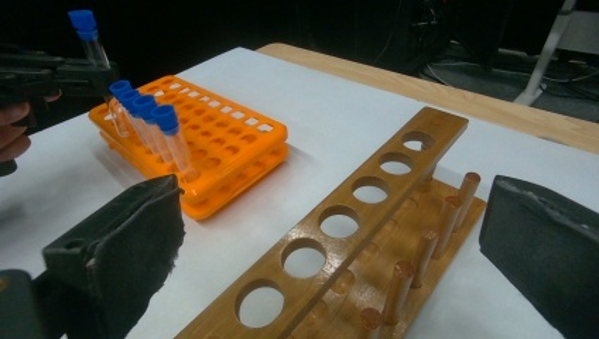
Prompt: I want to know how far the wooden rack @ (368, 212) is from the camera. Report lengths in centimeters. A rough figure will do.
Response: 17 centimeters.

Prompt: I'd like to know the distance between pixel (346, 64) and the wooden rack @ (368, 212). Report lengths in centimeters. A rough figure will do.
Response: 46 centimeters.

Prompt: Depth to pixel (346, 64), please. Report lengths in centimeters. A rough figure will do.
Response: 57 centimeters.

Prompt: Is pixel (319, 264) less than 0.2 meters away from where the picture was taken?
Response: No.

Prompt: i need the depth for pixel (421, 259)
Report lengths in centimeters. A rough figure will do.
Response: 18 centimeters.

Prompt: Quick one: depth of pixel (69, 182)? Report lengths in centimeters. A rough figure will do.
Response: 35 centimeters.

